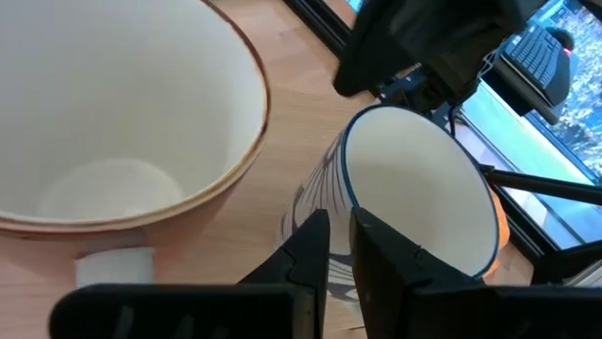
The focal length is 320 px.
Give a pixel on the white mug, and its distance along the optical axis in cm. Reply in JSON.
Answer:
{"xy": [422, 189], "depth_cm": 16.3}

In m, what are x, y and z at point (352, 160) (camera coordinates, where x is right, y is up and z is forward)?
(0.026, 0.004, 0.159)

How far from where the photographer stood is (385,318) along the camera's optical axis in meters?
0.069

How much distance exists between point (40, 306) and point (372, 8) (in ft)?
1.053

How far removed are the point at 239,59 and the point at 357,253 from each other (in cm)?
7.8

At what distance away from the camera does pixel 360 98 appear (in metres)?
0.561

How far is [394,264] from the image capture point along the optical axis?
2.57 inches

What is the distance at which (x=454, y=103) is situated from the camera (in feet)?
1.673

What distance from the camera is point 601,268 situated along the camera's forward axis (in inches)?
17.91

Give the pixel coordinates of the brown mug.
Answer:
(120, 109)

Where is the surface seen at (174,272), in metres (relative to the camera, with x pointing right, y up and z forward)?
(-0.122, -0.099, 0.305)

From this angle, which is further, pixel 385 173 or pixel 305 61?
pixel 305 61

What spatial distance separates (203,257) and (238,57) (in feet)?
0.847

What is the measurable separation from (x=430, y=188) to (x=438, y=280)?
11.1 centimetres

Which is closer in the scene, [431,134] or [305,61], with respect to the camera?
[431,134]

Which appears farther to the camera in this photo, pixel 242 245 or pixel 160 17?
pixel 242 245

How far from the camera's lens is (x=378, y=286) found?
0.072 metres

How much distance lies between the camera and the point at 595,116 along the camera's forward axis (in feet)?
8.575

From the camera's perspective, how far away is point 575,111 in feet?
8.869
